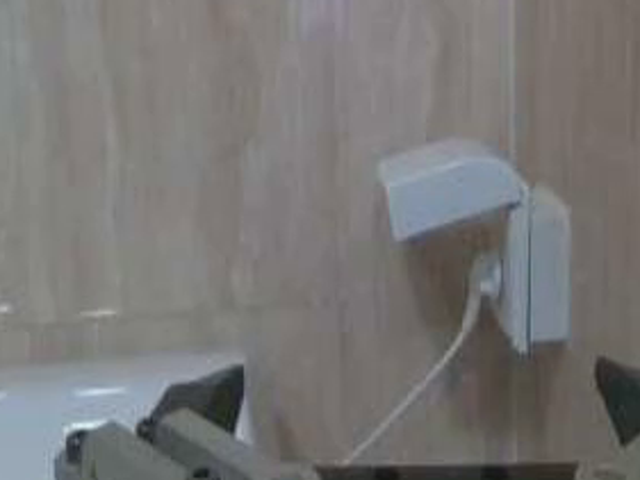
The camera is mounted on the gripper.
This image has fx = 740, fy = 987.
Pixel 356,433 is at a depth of 68.5 cm.
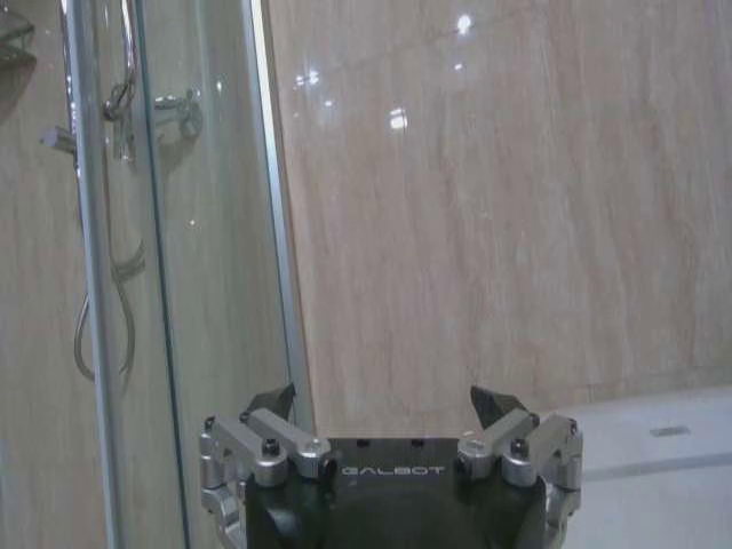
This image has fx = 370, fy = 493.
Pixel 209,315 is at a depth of 55.4 cm.
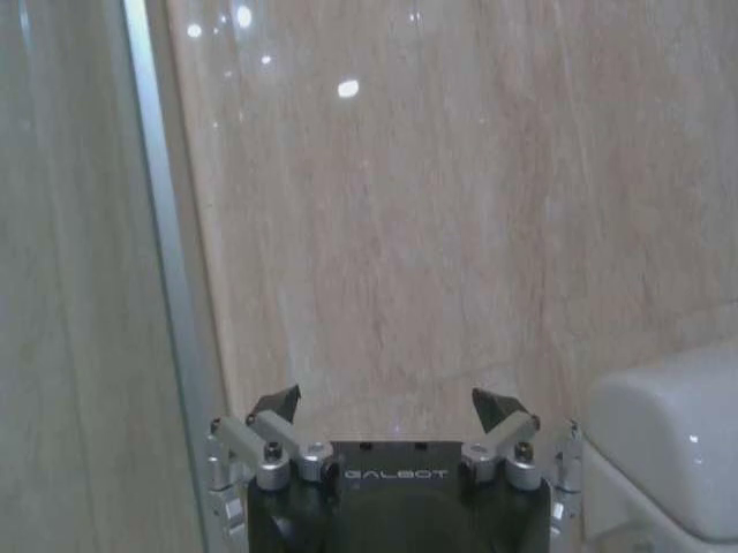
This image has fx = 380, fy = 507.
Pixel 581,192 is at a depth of 37.8 cm.
